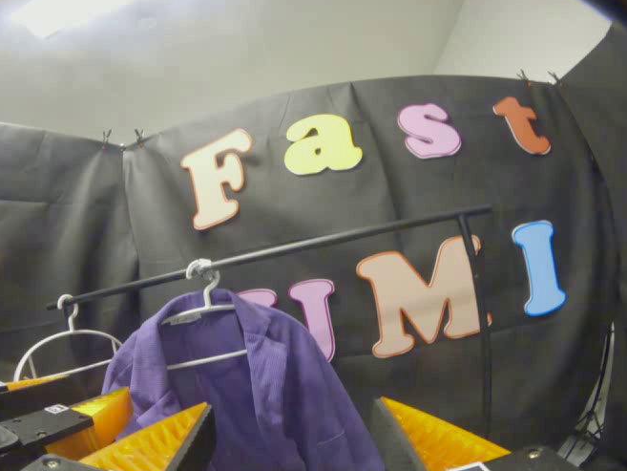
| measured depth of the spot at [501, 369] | 66 centimeters |
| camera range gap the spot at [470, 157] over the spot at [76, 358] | 24 centimeters |
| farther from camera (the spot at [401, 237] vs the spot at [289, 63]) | The spot at [289, 63] |
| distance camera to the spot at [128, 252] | 83 centimeters |
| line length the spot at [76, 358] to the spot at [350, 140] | 109 centimeters |
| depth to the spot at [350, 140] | 90 centimeters |
